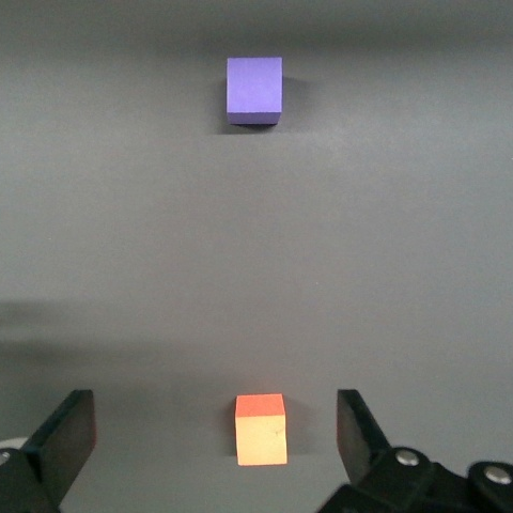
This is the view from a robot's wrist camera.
1. What is the distance between the camera and the orange block at pixel 262,429?
roughly 50.4cm
2. Checking: how far is the purple block at pixel 255,90 from my camera right now?
roughly 46.3cm
3. Tell me if the orange block at pixel 262,429 would slide into a 10cm opening without touching the sides.
yes
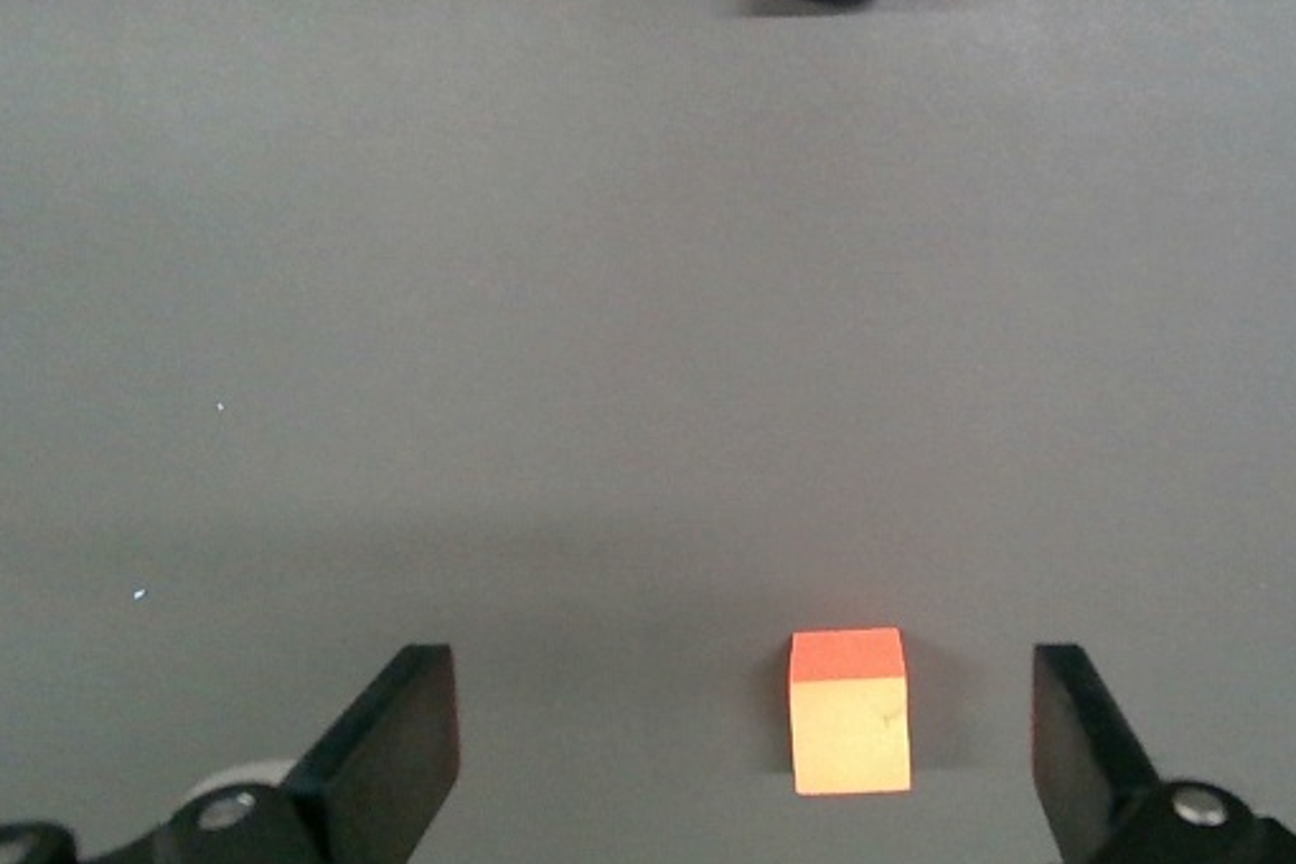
4. What is the distance between the camera and the orange block?
roughly 51.3cm
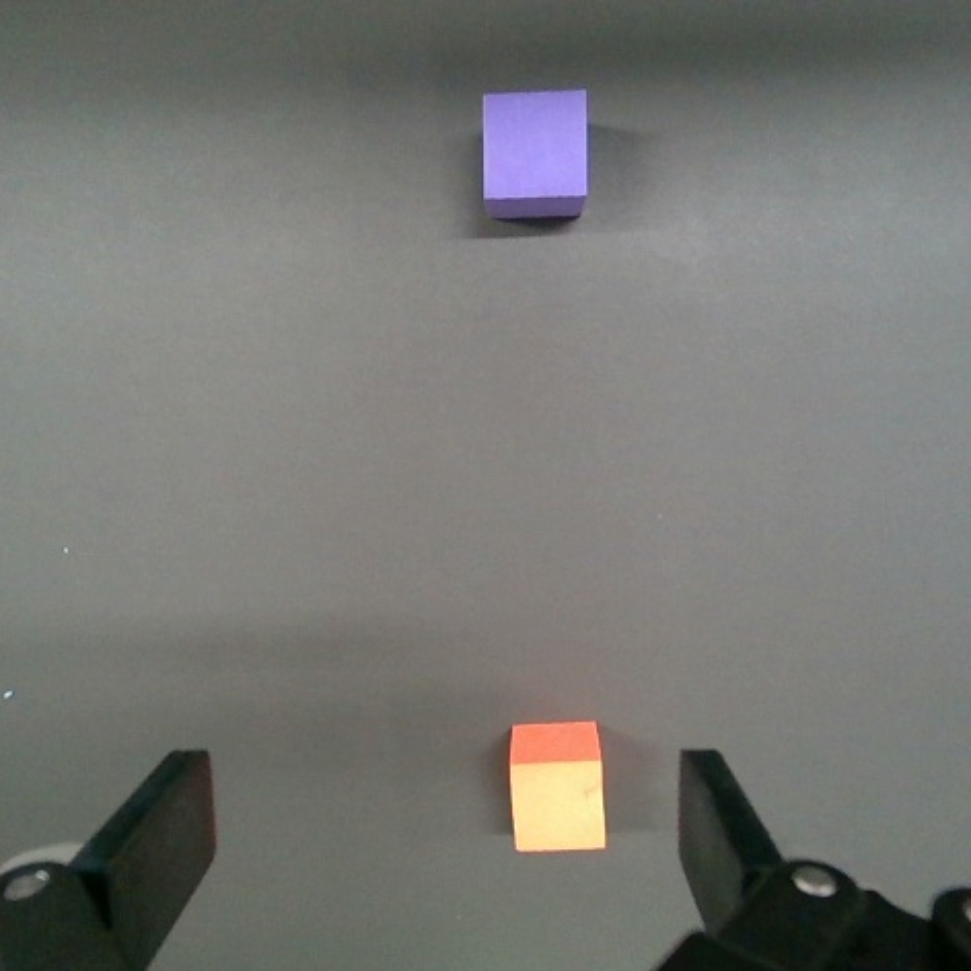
5. What is the distance between the camera and the orange block at pixel 558,784?
roughly 52.9cm
